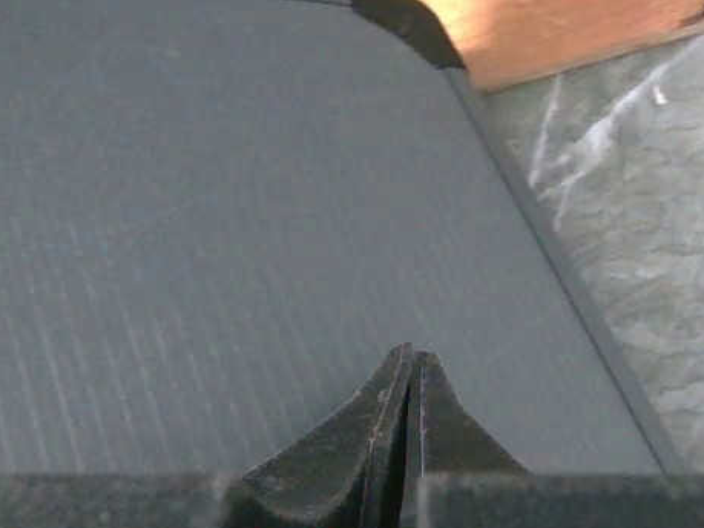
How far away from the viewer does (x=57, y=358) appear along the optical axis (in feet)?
0.517

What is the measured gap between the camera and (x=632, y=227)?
0.265 m

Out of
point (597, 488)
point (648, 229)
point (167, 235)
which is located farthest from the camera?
point (648, 229)

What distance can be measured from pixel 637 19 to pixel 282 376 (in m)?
0.193

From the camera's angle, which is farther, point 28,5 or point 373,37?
point 373,37

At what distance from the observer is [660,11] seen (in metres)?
0.240

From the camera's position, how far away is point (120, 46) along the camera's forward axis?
212 mm

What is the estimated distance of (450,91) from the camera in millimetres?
285

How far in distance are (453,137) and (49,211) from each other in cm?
15.1

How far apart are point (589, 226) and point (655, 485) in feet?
0.870

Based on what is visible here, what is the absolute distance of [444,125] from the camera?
26.9 cm

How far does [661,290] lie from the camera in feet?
0.842

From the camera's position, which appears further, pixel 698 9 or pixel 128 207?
pixel 698 9

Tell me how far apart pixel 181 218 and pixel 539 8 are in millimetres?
183

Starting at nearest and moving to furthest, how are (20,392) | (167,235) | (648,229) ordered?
(20,392), (167,235), (648,229)

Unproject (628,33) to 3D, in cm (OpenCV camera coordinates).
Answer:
(10.8, -9.1, 25.0)

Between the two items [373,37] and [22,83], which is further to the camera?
[373,37]

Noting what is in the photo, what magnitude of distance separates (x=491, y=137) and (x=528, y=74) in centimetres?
3.9

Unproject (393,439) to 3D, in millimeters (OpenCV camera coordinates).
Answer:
(6, 25, 95)

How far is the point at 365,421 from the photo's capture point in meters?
0.098

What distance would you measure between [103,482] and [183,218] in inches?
6.35

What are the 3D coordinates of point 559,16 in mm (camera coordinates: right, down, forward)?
(88, -105, 273)

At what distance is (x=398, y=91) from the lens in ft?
0.879
